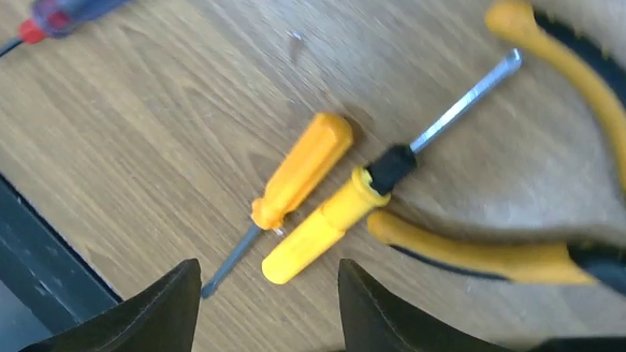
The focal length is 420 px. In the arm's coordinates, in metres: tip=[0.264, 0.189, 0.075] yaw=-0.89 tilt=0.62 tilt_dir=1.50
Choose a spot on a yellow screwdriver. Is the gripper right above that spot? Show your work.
Yellow screwdriver: pixel (326, 138)
Where the gripper would land: (317, 217)
Error right in the picture ≈ 0.004 m
Error up in the picture ≈ 0.035 m
Picture right, in the arm's axes = (cos(yaw), sin(yaw)) = (cos(-0.89), sin(-0.89)) = (0.629, -0.777)
Picture up, in the arm's axes = (-sin(yaw), cos(yaw)) = (0.777, 0.629)
Move = error right × picture right + error up × picture up = 0.004 × (0.629, -0.777) + 0.035 × (0.777, 0.629) = (0.030, 0.019) m
New position = tip + move = (0.264, 0.189) + (0.030, 0.019) = (0.294, 0.208) m
Distance to move = √(0.030² + 0.019²) = 0.036 m
Lined up (within 0.02 m)? 0.036 ≥ 0.02, so no
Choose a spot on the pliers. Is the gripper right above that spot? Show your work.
Pliers: pixel (584, 262)
Where the gripper would land: (317, 217)
Error right in the picture ≈ 0.099 m
Error up in the picture ≈ 0.003 m
Picture right, in the arm's axes = (cos(yaw), sin(yaw)) = (cos(-0.89), sin(-0.89)) = (0.629, -0.777)
Picture up, in the arm's axes = (-sin(yaw), cos(yaw)) = (0.777, 0.629)
Move = error right × picture right + error up × picture up = 0.099 × (0.629, -0.777) + 0.003 × (0.777, 0.629) = (0.065, -0.075) m
New position = tip + move = (0.264, 0.189) + (0.065, -0.075) = (0.329, 0.114) m
Distance to move = √(0.065² + (-0.075)²) = 0.099 m
Lined up (within 0.02 m)? 0.099 ≥ 0.02, so no
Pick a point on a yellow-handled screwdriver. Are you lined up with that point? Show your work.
Yellow-handled screwdriver: pixel (366, 190)
Where the gripper would land: (317, 217)
Error right in the picture ≈ 0.021 m
Error up in the picture ≈ 0.016 m
Picture right, in the arm's axes = (cos(yaw), sin(yaw)) = (cos(-0.89), sin(-0.89)) = (0.629, -0.777)
Picture up, in the arm's axes = (-sin(yaw), cos(yaw)) = (0.777, 0.629)
Move = error right × picture right + error up × picture up = 0.021 × (0.629, -0.777) + 0.016 × (0.777, 0.629) = (0.026, -0.006) m
New position = tip + move = (0.264, 0.189) + (0.026, -0.006) = (0.290, 0.183) m
Distance to move = √(0.026² + (-0.006)²) = 0.027 m
Lined up (within 0.02 m)? 0.027 ≥ 0.02, so no
